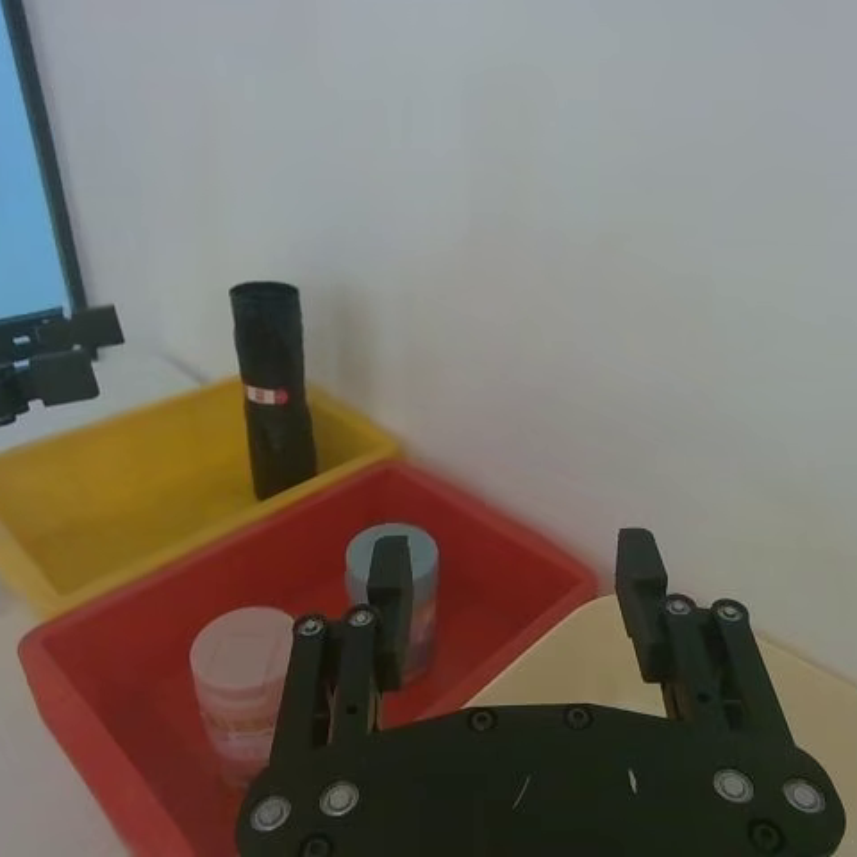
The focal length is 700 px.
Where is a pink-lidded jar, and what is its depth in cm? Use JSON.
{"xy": [240, 656], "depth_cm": 30.7}
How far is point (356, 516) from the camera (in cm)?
45.9
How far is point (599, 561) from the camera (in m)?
0.414
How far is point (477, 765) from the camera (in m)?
0.108
